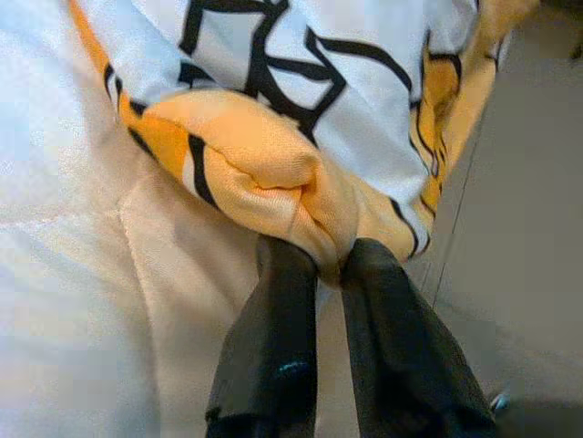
Compute the depth of the spot at pixel <437, 274> in camera coordinates. In centimeters, please. 81.3 cm.
Which of the spot at pixel <291, 271> and the spot at pixel <182, 36> is at the greater distance from the camera? The spot at pixel <182, 36>.
Depth of the spot at pixel <80, 212> from the viewer? In centimeters, please. 10.5 cm.
What's the depth of the spot at pixel <305, 253> in this frame? In centimeters, please. 8.6 cm.
What depth would a depth sensor at the camera report for the spot at pixel <131, 155>? In centimeters, please. 11.4 cm.
Can you tell how far the spot at pixel <118, 200> is from the camera? In centimeters, please. 11.0 cm.
How far is the spot at pixel <182, 36> to the spot at pixel <437, 274>? In centimeters, please. 80.0 cm.
